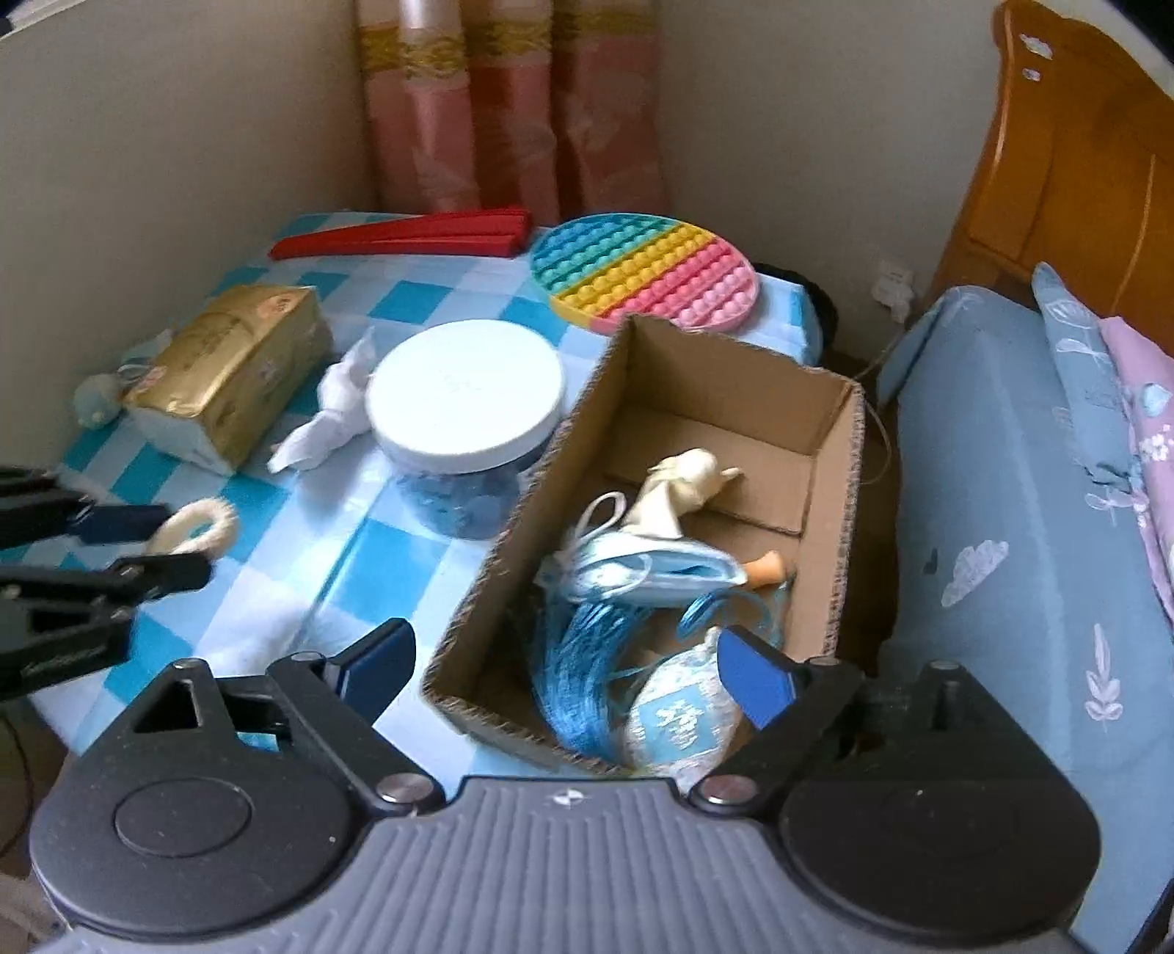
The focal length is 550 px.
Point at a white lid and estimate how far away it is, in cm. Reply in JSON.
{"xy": [467, 395], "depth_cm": 26.1}
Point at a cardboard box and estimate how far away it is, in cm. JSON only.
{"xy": [666, 392], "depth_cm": 33.1}
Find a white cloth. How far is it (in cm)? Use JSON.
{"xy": [340, 419], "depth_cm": 31.8}
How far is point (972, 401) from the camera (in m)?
0.66
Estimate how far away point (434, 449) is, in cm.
24.3
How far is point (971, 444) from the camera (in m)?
0.64
